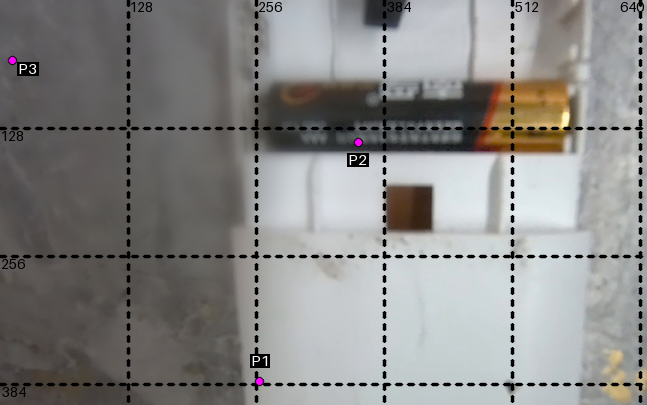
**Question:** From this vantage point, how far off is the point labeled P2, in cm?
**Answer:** Roughly 7.2 cm from the viewpoint.

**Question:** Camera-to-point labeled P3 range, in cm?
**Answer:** It's 9.4 cm away.

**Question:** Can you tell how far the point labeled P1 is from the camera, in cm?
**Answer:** About 7.8 cm.

